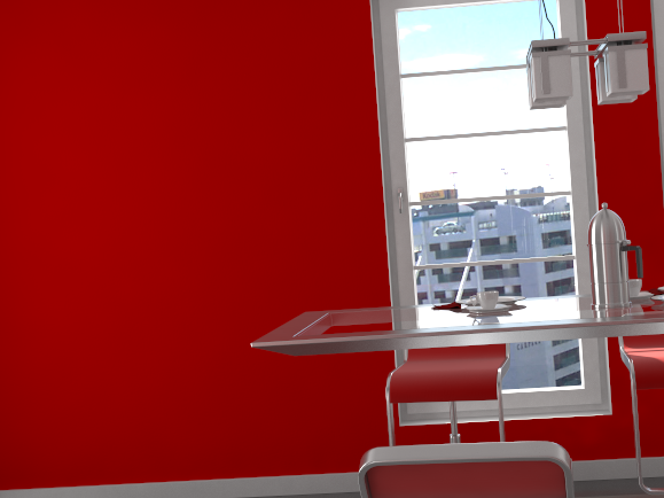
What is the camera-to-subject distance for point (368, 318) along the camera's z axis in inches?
116

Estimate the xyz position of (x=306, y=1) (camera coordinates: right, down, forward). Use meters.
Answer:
(-0.12, -1.17, 4.83)

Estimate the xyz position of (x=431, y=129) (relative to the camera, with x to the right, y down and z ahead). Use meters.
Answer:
(0.48, -0.58, 4.89)

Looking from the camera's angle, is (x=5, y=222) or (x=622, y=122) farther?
(x=5, y=222)

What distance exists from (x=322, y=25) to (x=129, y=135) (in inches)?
42.3

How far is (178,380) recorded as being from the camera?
4980mm

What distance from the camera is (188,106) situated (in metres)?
4.93

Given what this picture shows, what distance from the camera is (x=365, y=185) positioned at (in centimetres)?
482

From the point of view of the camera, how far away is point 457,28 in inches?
191

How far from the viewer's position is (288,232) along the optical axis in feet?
16.0

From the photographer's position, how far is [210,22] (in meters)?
4.90

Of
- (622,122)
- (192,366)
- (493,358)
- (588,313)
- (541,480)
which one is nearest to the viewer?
(541,480)

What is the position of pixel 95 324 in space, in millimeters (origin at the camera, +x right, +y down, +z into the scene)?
(-1142, 364, 5031)

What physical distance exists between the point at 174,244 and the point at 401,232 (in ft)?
3.60

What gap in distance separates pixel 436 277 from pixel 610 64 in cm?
237

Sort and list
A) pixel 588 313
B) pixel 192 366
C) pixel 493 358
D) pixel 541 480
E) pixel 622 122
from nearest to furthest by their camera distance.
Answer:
pixel 541 480 < pixel 588 313 < pixel 493 358 < pixel 622 122 < pixel 192 366

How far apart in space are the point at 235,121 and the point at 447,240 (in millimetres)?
1168

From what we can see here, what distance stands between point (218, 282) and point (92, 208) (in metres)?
0.72

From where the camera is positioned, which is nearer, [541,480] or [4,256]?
[541,480]

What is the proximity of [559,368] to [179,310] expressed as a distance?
1.85 meters

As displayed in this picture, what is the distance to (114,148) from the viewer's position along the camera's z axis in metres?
4.99

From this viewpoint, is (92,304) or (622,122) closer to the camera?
(622,122)

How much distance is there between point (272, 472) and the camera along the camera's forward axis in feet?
16.2
